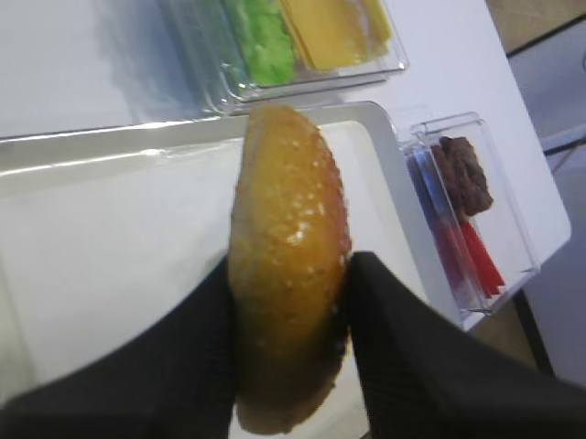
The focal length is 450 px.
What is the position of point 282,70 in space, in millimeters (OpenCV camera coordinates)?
(-9, -97, 342)

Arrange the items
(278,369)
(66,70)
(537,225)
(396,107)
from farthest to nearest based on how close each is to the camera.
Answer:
(537,225) > (396,107) > (66,70) > (278,369)

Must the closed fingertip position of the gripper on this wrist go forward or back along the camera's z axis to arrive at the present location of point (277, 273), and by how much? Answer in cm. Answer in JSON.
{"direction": "back", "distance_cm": 2.5}

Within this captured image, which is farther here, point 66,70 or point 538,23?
point 538,23

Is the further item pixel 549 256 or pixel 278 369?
pixel 549 256

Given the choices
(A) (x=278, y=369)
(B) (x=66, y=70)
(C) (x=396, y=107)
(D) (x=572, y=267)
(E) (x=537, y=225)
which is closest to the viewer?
(A) (x=278, y=369)

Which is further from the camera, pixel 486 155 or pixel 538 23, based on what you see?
pixel 538 23

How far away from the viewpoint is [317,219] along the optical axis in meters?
0.10

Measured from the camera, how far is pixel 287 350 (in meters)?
0.10

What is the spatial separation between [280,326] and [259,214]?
0.082 feet

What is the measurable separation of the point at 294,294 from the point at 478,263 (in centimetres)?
40.0

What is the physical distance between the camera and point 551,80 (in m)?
1.23

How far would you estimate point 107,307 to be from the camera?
262 mm

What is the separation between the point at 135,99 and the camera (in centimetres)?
30.9

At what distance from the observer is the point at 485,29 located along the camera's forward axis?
0.70 m

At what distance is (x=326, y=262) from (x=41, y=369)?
0.21m

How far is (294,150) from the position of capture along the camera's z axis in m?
0.11

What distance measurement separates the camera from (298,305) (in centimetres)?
9.8

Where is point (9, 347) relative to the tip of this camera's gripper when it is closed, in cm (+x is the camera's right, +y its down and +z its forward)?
(-14.4, 4.7, 10.6)

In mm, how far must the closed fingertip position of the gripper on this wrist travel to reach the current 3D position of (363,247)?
302

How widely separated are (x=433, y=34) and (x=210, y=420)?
61.4cm

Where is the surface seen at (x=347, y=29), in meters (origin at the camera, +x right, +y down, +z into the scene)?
(0.048, -0.152, 0.406)

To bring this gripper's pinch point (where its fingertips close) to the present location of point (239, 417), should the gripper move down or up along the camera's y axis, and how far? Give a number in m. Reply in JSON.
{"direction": "down", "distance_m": 0.028}

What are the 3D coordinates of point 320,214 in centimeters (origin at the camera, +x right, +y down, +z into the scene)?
(0.6, 0.4, 10.3)

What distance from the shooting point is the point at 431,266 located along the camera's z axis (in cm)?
44.7

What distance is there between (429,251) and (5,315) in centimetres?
35.4

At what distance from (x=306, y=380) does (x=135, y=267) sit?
199 mm
